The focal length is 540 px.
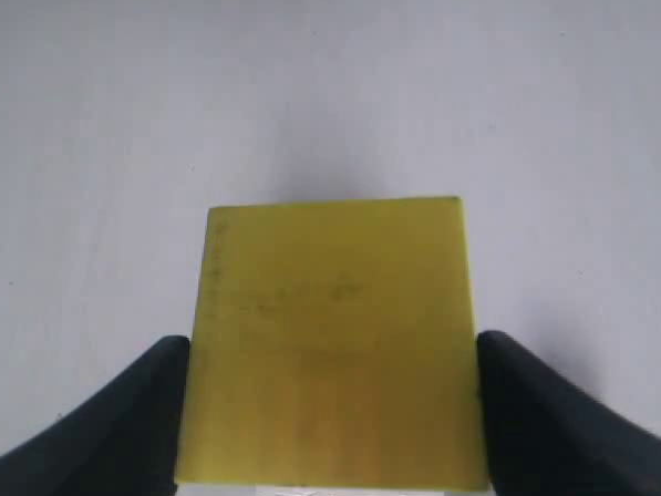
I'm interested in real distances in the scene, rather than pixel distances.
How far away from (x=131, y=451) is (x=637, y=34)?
0.53m

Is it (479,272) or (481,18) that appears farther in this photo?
(481,18)

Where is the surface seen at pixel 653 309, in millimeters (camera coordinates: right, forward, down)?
(217, 374, 41)

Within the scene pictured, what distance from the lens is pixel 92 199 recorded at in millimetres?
358

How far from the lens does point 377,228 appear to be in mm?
119

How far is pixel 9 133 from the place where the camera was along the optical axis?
0.37 meters

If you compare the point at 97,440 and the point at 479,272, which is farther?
the point at 479,272

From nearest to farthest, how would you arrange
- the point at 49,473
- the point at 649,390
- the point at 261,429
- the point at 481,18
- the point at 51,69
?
the point at 49,473
the point at 261,429
the point at 649,390
the point at 51,69
the point at 481,18

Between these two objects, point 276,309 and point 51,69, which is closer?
point 276,309

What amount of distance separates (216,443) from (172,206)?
0.28 metres

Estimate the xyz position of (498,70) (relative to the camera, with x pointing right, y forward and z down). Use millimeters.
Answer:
(135, 437, -143)

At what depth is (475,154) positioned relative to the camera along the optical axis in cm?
40.5

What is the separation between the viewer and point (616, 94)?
0.44m

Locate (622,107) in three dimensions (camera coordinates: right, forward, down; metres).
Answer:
(0.233, 0.438, -0.112)

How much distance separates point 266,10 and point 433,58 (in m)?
0.14

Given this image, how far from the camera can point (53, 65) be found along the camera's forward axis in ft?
1.29

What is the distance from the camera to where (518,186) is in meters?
0.40

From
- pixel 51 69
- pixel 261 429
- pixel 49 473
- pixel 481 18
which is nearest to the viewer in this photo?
pixel 49 473

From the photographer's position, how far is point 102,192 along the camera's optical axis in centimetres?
36.0

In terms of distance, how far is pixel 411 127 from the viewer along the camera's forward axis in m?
0.41

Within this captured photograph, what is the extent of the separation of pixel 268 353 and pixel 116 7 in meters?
0.40

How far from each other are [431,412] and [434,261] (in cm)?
3.0

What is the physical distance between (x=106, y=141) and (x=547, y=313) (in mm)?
319
